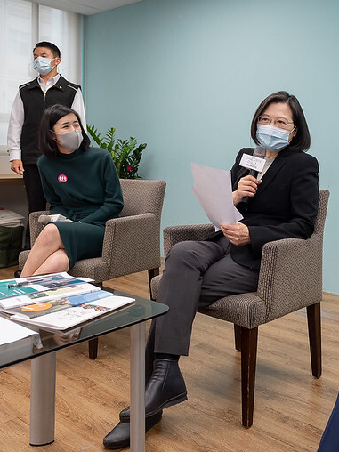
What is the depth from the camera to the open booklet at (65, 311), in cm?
134.7
